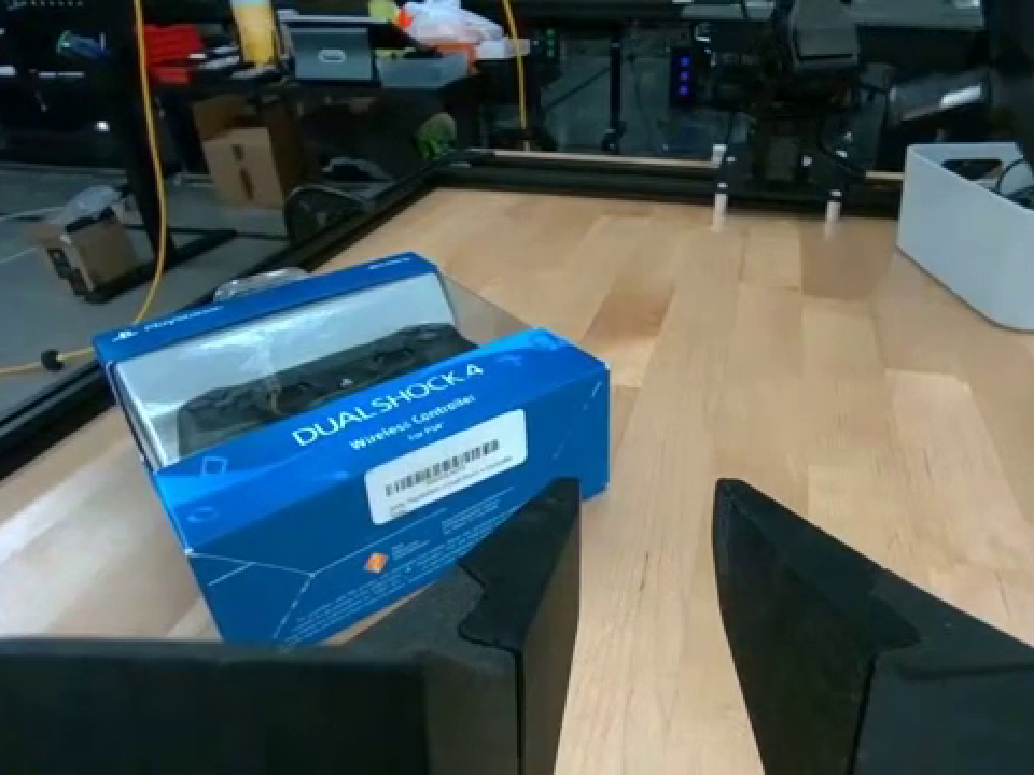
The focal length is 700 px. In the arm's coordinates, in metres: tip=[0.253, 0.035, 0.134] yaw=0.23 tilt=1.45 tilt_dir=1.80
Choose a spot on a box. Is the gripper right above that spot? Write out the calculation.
Box: at (360, 440)
Going straight down, the gripper lands: below the picture
Error right in the picture ≈ -0.089 m
Error up in the picture ≈ 0.129 m
Picture right, in the arm's axes = (cos(yaw), sin(yaw)) = (cos(0.23), sin(0.23)) = (0.974, 0.228)
Picture up, in the arm's axes = (-sin(yaw), cos(yaw)) = (-0.228, 0.974)
Move = error right × picture right + error up × picture up = -0.089 × (0.974, 0.228) + 0.129 × (-0.228, 0.974) = (-0.116, 0.105) m
Goal = tip + move = (0.253, 0.035) + (-0.116, 0.105) = (0.137, 0.140) m
Length of the move = √((-0.116)² + 0.105²) = 0.156 m
Lined up (within 0.02 m)? 0.156 ≥ 0.02, so no
